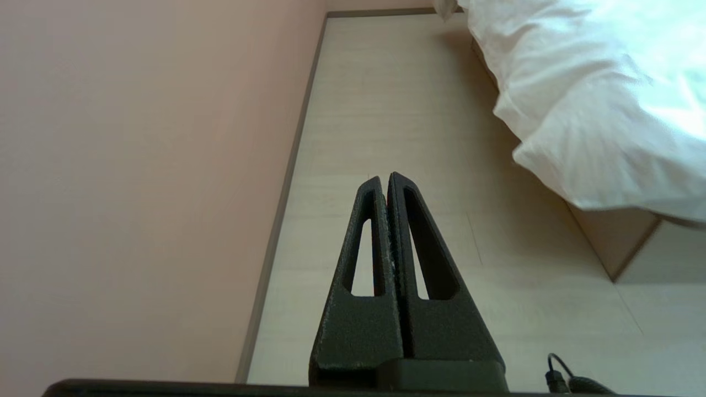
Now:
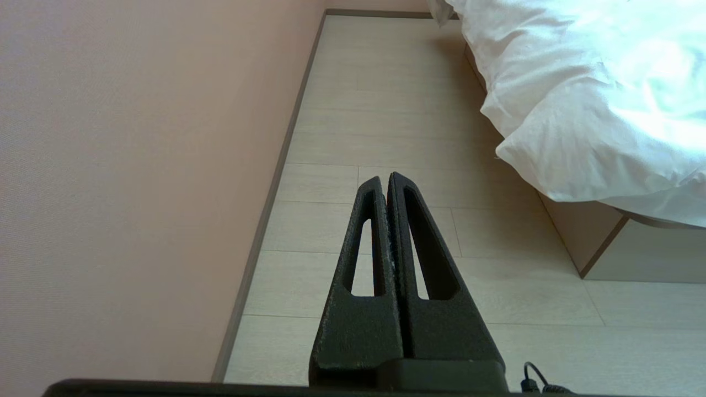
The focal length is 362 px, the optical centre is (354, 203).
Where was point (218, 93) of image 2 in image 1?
[217, 115]
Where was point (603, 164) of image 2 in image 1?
[635, 167]
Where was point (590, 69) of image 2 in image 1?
[614, 63]
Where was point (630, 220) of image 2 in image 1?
[664, 222]
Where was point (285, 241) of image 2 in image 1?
[298, 258]
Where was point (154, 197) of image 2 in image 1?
[151, 236]
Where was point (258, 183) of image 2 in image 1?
[266, 201]
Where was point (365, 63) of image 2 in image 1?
[371, 65]
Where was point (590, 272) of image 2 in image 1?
[622, 277]
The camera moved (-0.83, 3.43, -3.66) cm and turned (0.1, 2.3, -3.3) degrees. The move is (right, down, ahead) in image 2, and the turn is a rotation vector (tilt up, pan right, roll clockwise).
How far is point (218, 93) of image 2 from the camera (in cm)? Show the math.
Same point in image 1: (217, 115)
Lens distortion: small
With the camera's turn undone = (217, 115) rotated by (-0.1, -2.3, 3.3) degrees = (206, 106)
Parallax in y = 106 - 93 = 13 px
Pixels from centre = 106 - 203 = -97 px
Depth = (focal length * move down - pixels from centre * move ahead) / parallax = (362 * 3.43 - (-97) * (-3.66)) / 13 = (1241.66 - 355.02) / 13 = 886.64 / 13 = 68.2 cm
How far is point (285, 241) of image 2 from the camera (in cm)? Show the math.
Same point in image 1: (298, 258)
Lens distortion: small
With the camera's turn undone = (298, 258) rotated by (-0.1, -2.3, 3.3) degrees = (280, 255)
Parallax in y = 255 - 241 = 14 px
Pixels from centre = 255 - 203 = 52 px
Depth = (focal length * move down - pixels from centre * move ahead) / parallax = (362 * 3.43 - 52 * (-3.66)) / 14 = (1241.66 - (-190.32)) / 14 = 1431.98 / 14 = 102.3 cm
